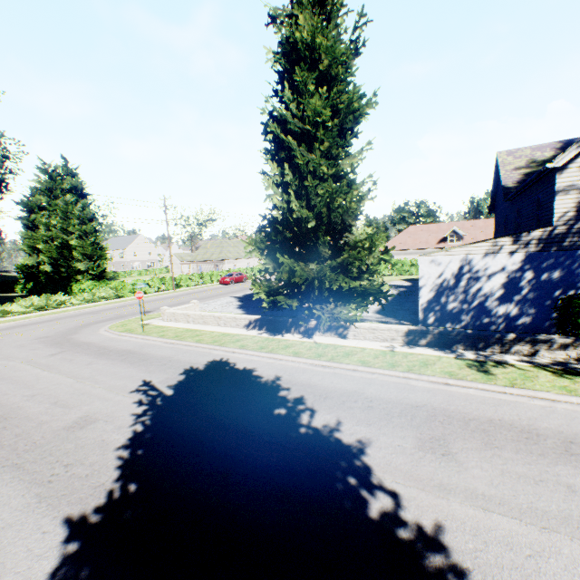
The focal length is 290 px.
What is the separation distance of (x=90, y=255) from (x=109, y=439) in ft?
134

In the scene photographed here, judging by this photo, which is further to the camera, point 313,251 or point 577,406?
point 313,251

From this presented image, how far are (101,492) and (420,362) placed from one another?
919 centimetres

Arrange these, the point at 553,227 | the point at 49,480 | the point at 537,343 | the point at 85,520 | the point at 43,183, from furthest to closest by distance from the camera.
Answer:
the point at 43,183 → the point at 553,227 → the point at 537,343 → the point at 49,480 → the point at 85,520

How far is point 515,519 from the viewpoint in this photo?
4.25 metres

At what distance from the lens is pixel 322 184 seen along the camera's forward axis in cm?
1159

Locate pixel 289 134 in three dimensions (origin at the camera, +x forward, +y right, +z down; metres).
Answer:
(12.54, -0.02, -6.72)

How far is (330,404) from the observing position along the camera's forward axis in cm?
772

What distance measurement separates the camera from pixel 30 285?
147 ft

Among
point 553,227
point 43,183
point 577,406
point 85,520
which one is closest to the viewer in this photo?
point 85,520

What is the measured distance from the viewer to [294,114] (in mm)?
12516

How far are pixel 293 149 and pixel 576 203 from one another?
37.9 ft

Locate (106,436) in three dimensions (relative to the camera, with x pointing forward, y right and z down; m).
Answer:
(6.88, -4.36, 3.47)

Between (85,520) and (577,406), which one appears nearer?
(85,520)

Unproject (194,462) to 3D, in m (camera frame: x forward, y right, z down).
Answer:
(5.82, -1.92, 3.47)

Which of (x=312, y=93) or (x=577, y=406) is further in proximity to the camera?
(x=312, y=93)

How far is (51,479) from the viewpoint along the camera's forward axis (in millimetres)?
5594

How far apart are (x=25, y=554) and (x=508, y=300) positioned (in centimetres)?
1637

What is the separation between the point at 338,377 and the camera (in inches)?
369

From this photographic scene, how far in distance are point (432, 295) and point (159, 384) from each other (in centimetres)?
1259

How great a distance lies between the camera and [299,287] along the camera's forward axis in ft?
40.6

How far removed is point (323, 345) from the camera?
12234 millimetres

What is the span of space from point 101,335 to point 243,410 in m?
12.9
